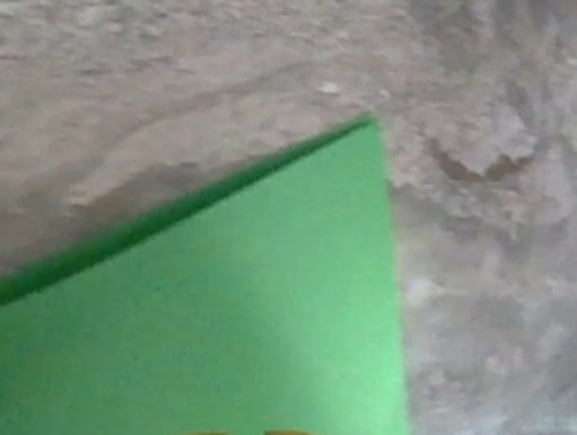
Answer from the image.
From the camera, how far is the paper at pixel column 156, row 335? 0.125 meters
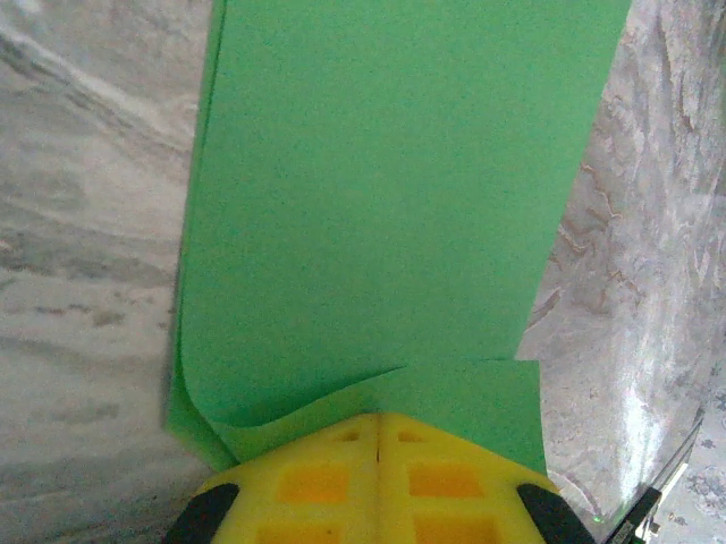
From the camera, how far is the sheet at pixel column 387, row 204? 0.079 meters
